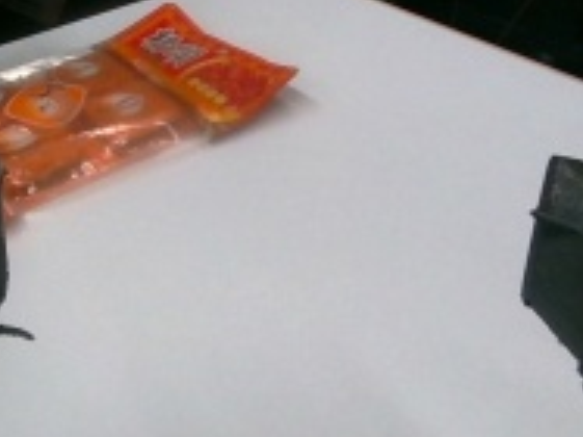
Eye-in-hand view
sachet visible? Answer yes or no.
Yes
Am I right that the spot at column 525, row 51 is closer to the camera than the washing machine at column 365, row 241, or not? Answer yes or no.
No washing machine visible
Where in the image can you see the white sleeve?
No white sleeve in this image
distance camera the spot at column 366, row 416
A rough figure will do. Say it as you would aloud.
Thirty-one centimetres
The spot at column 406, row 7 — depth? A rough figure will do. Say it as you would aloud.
One hundred seventy-three centimetres
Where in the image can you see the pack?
column 35, row 117
